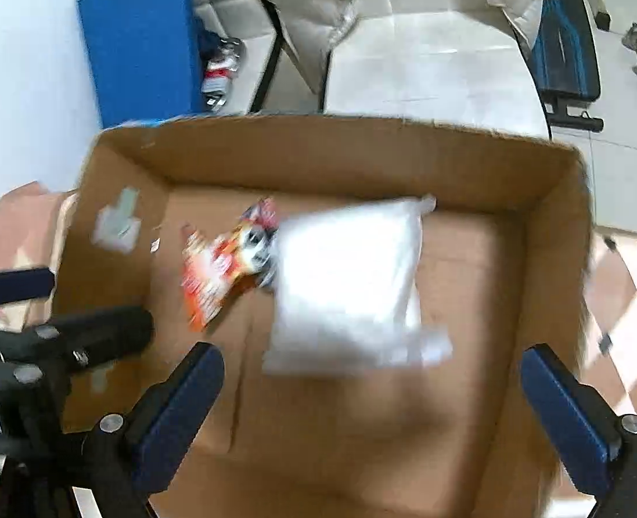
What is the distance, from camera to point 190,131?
0.211m

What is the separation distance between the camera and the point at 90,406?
0.254 metres

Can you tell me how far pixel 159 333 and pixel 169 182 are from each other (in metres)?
0.143

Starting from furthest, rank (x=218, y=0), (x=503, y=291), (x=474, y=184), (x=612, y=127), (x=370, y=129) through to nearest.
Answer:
(x=612, y=127) > (x=218, y=0) > (x=503, y=291) > (x=474, y=184) > (x=370, y=129)

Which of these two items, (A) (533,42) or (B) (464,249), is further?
(A) (533,42)

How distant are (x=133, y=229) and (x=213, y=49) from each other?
660mm

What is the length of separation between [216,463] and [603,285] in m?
0.345

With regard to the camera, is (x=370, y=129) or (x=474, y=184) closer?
(x=370, y=129)

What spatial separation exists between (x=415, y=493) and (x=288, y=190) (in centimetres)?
25.7

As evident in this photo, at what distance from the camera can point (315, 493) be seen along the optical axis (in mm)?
237

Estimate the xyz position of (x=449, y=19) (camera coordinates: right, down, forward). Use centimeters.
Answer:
(26.2, -51.2, 59.9)

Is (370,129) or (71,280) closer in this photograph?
(370,129)

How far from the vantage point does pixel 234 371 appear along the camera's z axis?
0.928 feet

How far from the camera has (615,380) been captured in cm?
19.4

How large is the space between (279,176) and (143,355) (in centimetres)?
21.9

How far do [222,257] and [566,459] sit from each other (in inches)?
8.90

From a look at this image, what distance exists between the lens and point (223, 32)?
75.2 cm

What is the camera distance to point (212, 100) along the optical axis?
72.1 centimetres

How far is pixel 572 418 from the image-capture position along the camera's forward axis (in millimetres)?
65

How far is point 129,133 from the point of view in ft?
0.746

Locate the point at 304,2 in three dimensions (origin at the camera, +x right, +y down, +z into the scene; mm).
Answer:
(-48, -518, 591)

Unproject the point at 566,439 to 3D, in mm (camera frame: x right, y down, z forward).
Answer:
(61, 48, 66)

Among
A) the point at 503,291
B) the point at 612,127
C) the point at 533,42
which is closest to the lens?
the point at 503,291
